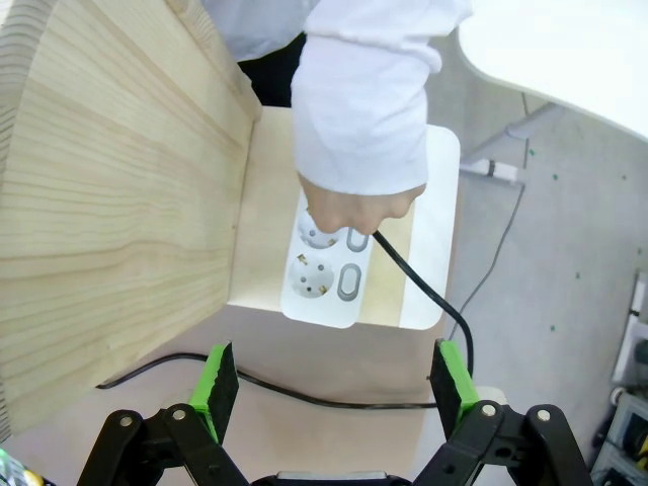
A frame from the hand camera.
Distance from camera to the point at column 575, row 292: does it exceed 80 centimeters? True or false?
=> true
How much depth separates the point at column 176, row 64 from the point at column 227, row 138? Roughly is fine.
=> Around 11 centimeters deeper.
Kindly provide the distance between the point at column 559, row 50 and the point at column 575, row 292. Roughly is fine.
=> Looks like 119 centimeters.
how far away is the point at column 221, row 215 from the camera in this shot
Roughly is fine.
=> 30 centimeters.
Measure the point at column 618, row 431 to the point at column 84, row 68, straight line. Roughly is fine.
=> My estimate is 187 centimeters.
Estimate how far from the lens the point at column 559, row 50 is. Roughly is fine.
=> It's 39 centimeters away.
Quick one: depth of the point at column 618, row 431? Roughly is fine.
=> Looks like 107 centimeters.
